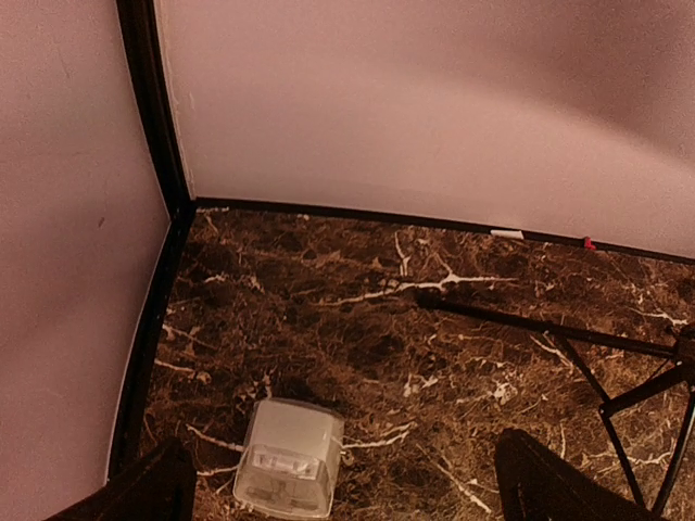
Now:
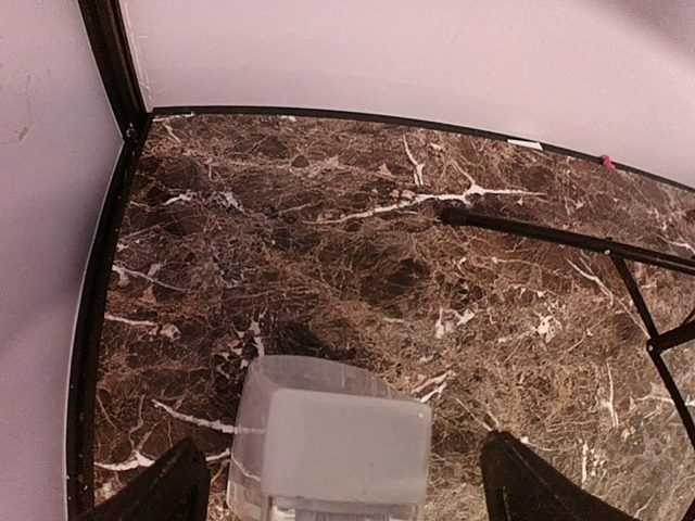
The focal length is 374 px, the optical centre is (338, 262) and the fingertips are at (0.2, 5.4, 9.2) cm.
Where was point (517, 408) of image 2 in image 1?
[469, 455]
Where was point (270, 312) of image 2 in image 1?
[279, 369]
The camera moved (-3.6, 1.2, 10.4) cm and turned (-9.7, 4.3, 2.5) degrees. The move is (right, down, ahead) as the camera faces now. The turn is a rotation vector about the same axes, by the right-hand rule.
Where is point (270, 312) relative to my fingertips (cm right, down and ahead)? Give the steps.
Same point in image 1: (279, 369)
Lens distortion: too large to triangulate
Depth ≈ 28.9 cm
Right of the camera = (x - centre x) × depth / focal length = (270 - 338) × 28.9 / 374 = -5.3 cm
Down from the camera = (y - centre y) × depth / focal length = (312 - 262) × 28.9 / 374 = 3.9 cm
From the fingertips = (right, down, depth) - fingertips = (-5.3, 3.9, 28.9) - (0.2, 5.4, 9.2) = (-5.5, -1.5, 19.7) cm
Is that point where the fingertips would close? no
